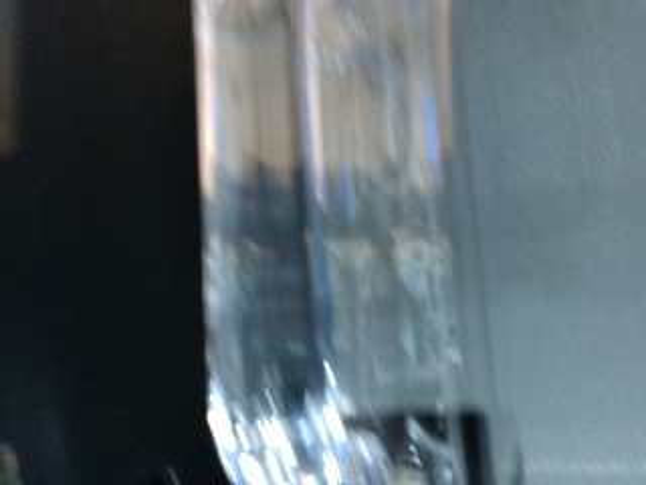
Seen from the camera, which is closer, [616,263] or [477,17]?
[616,263]

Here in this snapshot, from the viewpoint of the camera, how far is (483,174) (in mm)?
374

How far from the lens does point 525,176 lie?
365mm

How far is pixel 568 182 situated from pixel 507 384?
12.1cm

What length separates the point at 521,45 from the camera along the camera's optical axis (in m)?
0.373

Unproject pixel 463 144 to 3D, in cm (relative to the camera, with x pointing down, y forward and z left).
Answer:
(-6.0, 38.1, -8.0)

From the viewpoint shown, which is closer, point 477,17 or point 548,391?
point 548,391

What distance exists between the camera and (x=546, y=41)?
1.206 ft

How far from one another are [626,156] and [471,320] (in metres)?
0.126

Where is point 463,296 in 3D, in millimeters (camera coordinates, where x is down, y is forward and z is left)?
(33, 372, -78)

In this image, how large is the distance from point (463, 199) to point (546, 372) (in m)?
0.111

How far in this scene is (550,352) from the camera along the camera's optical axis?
0.351 meters

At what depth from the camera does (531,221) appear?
36.1cm

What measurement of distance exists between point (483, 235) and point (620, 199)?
7.7 centimetres

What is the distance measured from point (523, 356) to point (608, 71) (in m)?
0.169

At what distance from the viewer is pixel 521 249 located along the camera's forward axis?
0.362 metres

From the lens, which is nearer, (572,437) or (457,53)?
(572,437)

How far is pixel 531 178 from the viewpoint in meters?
0.363

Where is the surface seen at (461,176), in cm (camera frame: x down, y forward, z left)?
(-4.0, 37.9, -7.8)

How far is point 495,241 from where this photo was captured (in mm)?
368

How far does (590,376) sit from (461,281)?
0.286 ft
